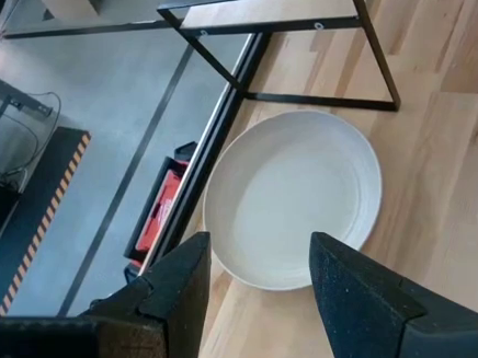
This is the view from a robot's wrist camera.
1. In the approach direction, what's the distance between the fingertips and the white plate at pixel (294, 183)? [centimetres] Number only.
28.4
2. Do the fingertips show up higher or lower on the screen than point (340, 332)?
higher
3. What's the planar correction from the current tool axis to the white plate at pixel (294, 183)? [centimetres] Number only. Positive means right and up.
+5.9, -7.8
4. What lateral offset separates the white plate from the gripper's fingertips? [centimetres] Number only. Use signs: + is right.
+5.9
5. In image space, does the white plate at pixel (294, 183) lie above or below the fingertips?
above
